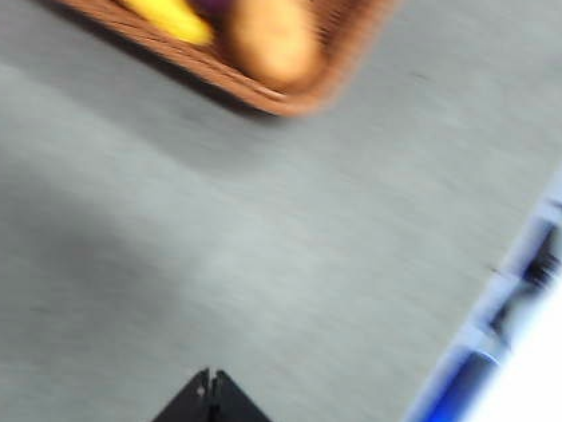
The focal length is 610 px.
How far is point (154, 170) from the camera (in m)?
0.482
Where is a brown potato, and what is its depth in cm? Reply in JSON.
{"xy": [273, 36], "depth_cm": 43.8}
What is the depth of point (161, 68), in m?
0.511
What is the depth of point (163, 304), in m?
0.448
